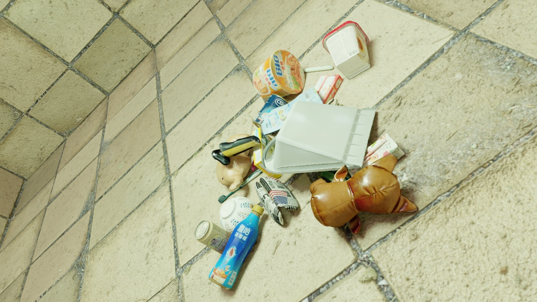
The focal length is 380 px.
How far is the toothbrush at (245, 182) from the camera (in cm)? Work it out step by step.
Edges: (218, 201), (260, 170)
Actual span across the line of sight ~ 15.7 cm
Span in the image = sqrt((260 - 218)**2 + (201 - 170)**2) = 52 px
Distance from the camera = focal length * actual span / span in the image = 380 * 15.7 / 52 = 114.7 cm
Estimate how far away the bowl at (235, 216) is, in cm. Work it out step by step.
Edges: (248, 199), (221, 227)
Actual span across the line of sight ~ 10.9 cm
Span in the image = sqrt((248 - 221)**2 + (227 - 199)**2) = 39 px
Distance from the camera = focal length * actual span / span in the image = 380 * 10.9 / 39 = 106.2 cm
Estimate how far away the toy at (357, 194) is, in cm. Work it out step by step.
Edges: (313, 213), (398, 180)
Actual span across the line of sight ~ 19.0 cm
Span in the image = sqrt((398 - 313)**2 + (213 - 180)**2) = 91 px
Distance from the camera = focal length * actual span / span in the image = 380 * 19.0 / 91 = 79.3 cm
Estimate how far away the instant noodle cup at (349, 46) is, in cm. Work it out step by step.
Edges: (336, 27), (364, 71)
Actual span across the line of sight ~ 14.9 cm
Span in the image = sqrt((364 - 336)**2 + (71 - 27)**2) = 52 px
Distance from the camera = focal length * actual span / span in the image = 380 * 14.9 / 52 = 108.9 cm
